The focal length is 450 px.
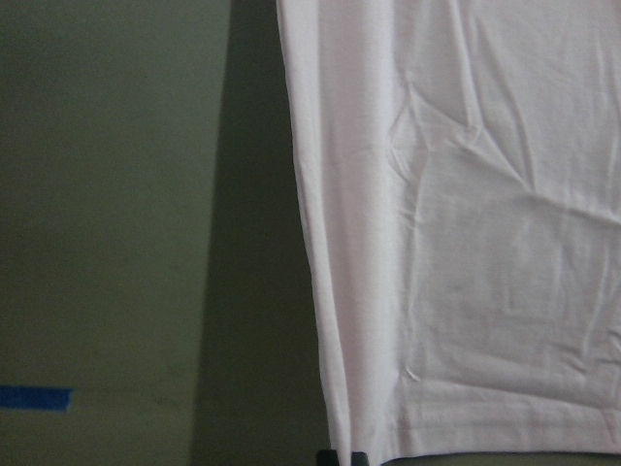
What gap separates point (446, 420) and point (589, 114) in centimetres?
19.2

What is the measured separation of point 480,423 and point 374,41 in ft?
0.675

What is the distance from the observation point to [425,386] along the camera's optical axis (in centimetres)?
23.1

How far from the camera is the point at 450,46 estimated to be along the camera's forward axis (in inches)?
9.52

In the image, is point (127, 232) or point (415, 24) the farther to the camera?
point (415, 24)

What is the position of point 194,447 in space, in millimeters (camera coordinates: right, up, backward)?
(-54, -99, -211)

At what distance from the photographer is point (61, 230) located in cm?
20.4

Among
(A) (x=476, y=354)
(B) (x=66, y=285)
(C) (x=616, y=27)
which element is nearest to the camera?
(B) (x=66, y=285)

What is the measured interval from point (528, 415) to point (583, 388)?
0.036m

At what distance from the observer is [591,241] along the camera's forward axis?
258mm

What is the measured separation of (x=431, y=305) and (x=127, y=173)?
16.3 centimetres

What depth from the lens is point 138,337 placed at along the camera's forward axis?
0.208 metres

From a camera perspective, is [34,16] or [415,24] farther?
[415,24]

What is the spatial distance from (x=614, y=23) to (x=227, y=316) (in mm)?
281

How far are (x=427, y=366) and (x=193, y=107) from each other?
17.4 cm

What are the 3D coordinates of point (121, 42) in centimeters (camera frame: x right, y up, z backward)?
(-8.9, 9.1, -21.2)

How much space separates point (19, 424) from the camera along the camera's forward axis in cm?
19.7

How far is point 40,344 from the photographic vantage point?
7.91 inches

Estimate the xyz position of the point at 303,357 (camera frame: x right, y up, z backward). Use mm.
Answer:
(-4, -60, -222)

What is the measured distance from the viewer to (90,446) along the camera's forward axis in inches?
7.96

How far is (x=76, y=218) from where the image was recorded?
205 millimetres

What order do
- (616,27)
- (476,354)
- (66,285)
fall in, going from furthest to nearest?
(616,27), (476,354), (66,285)
